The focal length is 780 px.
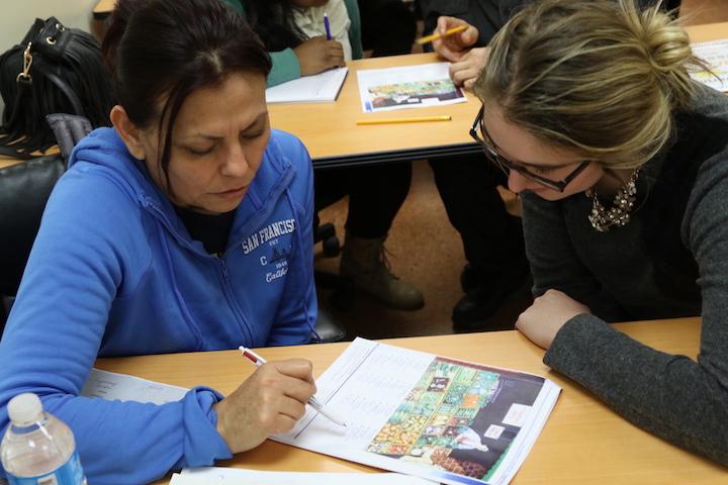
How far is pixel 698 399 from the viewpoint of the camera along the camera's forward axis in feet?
3.22

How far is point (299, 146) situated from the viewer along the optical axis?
147 centimetres

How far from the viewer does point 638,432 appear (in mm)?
1025

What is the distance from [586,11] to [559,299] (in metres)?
0.46

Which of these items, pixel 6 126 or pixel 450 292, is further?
pixel 450 292

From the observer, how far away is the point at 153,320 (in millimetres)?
1264

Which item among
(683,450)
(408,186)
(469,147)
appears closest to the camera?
(683,450)

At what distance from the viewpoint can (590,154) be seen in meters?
1.08

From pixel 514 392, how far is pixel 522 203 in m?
0.46

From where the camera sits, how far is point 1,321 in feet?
4.83

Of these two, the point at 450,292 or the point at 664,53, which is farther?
the point at 450,292

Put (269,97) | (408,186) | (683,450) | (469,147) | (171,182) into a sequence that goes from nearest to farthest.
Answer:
(683,450)
(171,182)
(469,147)
(269,97)
(408,186)

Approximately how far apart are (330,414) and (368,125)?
1089 mm

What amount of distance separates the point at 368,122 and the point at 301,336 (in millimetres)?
710

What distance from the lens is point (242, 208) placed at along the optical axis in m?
1.33

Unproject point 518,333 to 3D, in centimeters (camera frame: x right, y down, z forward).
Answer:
(25, 15, 125)

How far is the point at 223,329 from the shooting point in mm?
1356

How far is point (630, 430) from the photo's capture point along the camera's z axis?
1029 mm

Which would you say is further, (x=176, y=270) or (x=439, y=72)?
(x=439, y=72)

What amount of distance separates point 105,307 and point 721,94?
97cm

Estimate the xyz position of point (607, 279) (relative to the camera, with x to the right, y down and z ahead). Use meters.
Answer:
(0.44, 0.07, 1.41)

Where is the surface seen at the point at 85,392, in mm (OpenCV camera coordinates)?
(-417, 225, 1161)

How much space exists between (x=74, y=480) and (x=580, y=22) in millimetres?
856
